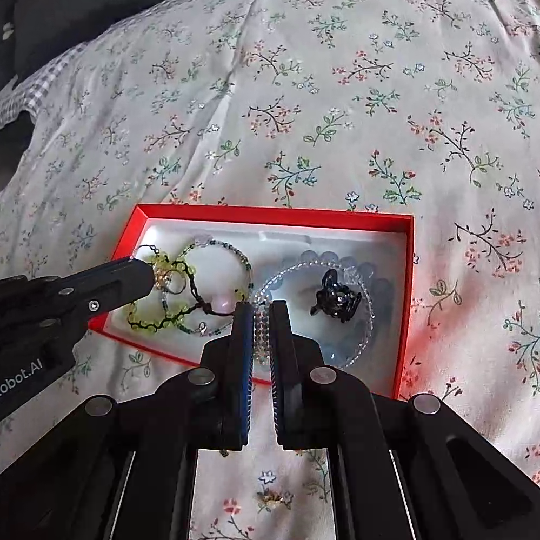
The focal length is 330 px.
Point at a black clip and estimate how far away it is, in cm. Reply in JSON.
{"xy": [334, 295], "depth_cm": 15.6}
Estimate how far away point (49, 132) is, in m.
0.547
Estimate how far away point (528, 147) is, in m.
0.203
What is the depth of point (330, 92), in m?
0.296
